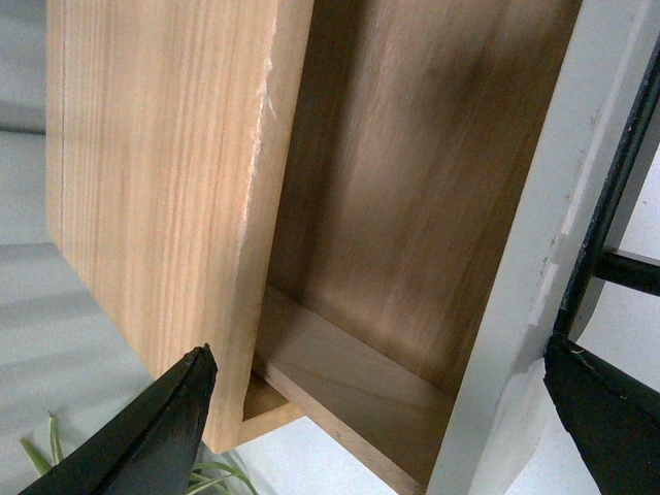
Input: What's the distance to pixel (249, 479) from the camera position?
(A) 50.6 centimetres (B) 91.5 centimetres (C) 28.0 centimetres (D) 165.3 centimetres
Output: (A) 50.6 centimetres
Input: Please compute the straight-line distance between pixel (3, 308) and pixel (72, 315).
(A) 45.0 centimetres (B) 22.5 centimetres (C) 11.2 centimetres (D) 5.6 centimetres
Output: (D) 5.6 centimetres
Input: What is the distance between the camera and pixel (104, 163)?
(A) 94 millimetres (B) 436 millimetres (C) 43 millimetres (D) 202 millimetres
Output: (D) 202 millimetres
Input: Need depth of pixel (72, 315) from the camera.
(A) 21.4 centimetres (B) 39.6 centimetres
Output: (B) 39.6 centimetres
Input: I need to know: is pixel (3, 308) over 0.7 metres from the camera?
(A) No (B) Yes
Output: (A) No
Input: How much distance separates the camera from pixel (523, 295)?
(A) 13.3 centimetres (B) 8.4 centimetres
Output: (B) 8.4 centimetres
